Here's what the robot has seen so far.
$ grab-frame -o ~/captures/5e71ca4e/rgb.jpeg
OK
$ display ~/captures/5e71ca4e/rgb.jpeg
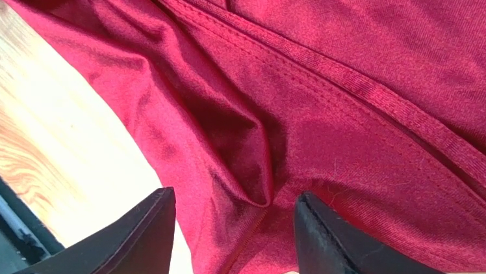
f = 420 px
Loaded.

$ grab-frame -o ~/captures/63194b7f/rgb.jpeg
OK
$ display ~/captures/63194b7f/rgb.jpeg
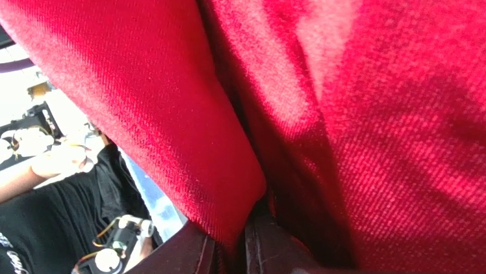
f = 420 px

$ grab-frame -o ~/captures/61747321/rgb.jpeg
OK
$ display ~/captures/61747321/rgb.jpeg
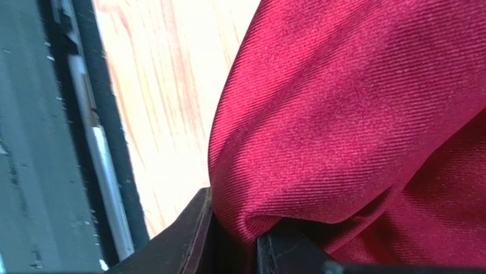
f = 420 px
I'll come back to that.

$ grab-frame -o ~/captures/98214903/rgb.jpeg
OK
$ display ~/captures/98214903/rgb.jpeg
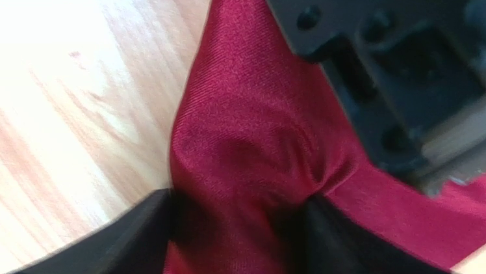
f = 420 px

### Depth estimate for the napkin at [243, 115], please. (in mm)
Depth: 129 millimeters.

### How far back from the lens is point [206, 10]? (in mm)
Roughly 136 millimeters.

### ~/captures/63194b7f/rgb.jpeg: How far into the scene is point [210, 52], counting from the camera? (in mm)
Roughly 121 millimeters from the viewpoint.

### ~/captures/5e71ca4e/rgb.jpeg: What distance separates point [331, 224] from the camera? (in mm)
108 millimeters.

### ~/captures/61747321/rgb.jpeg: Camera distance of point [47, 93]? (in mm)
I'd estimate 217 millimeters.

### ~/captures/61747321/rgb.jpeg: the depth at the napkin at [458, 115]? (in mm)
It's roughly 94 millimeters from the lens.

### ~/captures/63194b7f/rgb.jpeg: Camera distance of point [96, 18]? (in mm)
About 102 millimeters from the camera.

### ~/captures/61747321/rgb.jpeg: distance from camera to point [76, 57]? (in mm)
It's 219 millimeters away.

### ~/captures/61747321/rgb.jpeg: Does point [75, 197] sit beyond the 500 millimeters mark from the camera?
No

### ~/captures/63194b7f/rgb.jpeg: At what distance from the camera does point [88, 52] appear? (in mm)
Approximately 98 millimeters.

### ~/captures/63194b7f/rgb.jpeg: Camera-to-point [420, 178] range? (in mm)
Roughly 84 millimeters.

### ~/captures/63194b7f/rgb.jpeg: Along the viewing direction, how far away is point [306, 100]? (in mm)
Roughly 100 millimeters.

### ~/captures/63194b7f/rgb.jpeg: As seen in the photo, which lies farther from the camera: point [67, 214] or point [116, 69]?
The farther one is point [67, 214].

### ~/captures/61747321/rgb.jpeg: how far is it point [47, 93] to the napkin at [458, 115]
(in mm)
Just about 195 millimeters.

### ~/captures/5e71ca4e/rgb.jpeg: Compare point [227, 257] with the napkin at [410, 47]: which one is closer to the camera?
The napkin at [410, 47], I think.

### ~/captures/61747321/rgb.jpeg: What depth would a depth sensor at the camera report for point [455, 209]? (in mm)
Its depth is about 115 millimeters.

